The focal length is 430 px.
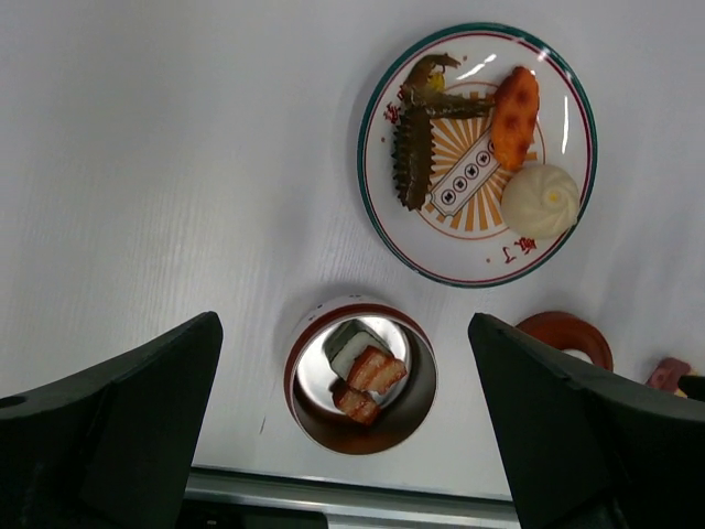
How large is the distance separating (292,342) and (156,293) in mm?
109

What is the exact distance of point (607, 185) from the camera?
1.244ft

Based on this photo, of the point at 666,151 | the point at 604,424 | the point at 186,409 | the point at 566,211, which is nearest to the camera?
the point at 604,424

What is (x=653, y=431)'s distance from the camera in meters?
0.061

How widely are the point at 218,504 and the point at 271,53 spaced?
14.22 inches

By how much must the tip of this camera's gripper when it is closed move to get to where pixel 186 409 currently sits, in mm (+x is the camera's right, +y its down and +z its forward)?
(-44, 19, -32)

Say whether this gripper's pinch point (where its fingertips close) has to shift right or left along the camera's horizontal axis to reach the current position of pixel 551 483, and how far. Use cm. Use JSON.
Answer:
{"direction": "right", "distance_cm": 4.5}

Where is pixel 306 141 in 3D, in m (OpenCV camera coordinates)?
(-0.036, -0.096, 0.324)

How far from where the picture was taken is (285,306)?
34.2 cm

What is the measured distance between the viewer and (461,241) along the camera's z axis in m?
0.356

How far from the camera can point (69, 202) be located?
30.0 cm

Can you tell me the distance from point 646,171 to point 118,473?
451 mm

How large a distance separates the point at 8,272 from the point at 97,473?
0.300 meters

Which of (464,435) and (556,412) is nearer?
(556,412)

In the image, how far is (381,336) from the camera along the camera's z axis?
34.7 cm

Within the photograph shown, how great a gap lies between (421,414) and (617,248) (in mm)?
240

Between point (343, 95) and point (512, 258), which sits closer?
point (343, 95)

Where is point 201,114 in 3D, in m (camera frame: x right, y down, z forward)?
(-0.110, -0.111, 0.307)

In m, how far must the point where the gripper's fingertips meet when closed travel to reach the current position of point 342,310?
0.157

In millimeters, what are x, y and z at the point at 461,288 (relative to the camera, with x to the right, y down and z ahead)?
(92, 17, 368)

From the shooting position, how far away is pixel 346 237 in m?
0.342

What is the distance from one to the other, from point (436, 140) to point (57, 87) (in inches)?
10.68

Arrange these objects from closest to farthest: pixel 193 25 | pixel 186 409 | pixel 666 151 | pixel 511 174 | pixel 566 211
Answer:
1. pixel 186 409
2. pixel 193 25
3. pixel 566 211
4. pixel 511 174
5. pixel 666 151

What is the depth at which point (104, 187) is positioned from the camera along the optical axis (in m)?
0.303

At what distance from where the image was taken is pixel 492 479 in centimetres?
41.0

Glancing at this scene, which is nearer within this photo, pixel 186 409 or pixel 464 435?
pixel 186 409

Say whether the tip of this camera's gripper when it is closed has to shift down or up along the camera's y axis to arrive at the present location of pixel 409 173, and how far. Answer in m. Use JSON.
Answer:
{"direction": "up", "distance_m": 0.090}
